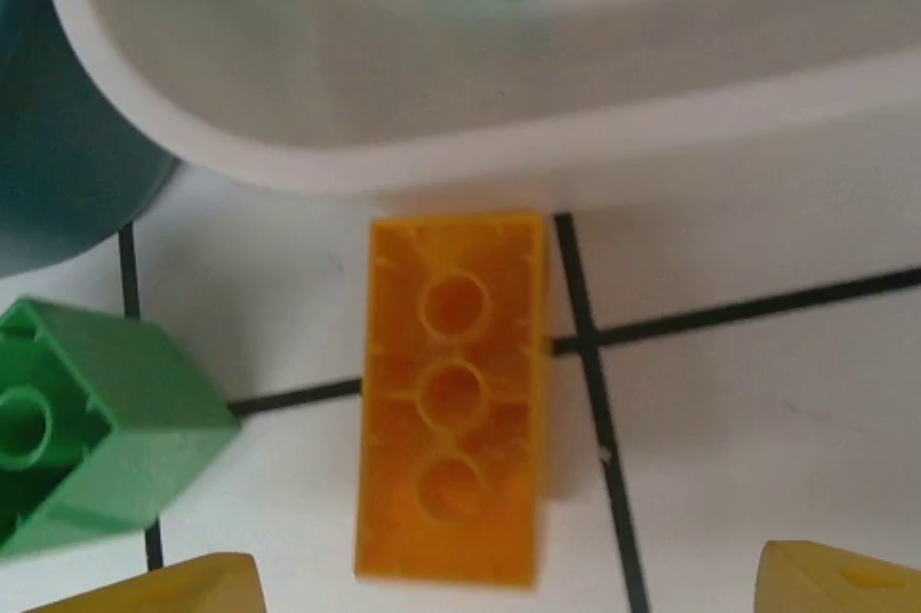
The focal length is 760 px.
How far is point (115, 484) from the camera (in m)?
0.131
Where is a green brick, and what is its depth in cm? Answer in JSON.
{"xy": [60, 428], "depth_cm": 12.6}
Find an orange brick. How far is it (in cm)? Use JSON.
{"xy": [451, 400], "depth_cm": 13.4}
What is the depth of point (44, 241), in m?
0.152
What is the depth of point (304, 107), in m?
0.161
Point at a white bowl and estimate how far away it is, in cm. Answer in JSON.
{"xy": [260, 75], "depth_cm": 15.1}
